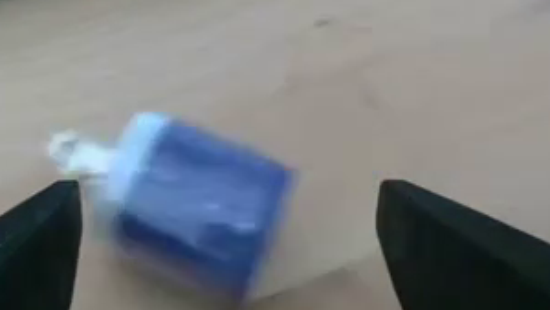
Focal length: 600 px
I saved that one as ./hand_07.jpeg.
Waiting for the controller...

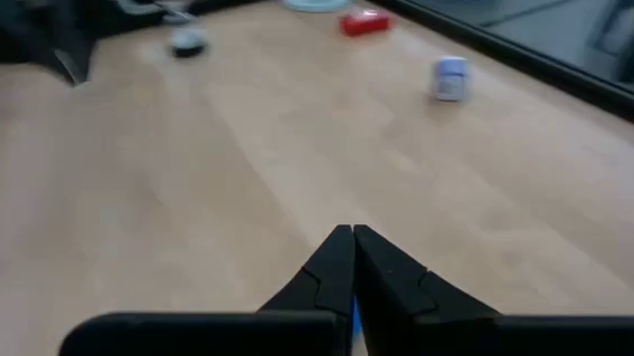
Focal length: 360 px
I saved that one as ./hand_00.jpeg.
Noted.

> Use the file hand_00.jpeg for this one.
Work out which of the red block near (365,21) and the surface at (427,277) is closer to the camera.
The surface at (427,277).
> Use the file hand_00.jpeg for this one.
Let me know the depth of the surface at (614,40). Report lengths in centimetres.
220.6 centimetres.
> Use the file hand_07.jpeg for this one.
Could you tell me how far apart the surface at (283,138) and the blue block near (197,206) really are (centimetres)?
4.9 centimetres.
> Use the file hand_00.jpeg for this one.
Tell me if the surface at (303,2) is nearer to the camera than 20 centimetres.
No.
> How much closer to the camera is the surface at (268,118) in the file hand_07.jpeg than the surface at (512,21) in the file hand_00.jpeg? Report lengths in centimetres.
232.7 centimetres.
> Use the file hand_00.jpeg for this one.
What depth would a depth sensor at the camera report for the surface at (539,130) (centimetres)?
31.4 centimetres.
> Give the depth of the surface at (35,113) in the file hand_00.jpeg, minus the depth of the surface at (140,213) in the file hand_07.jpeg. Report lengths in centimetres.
26.3 centimetres.
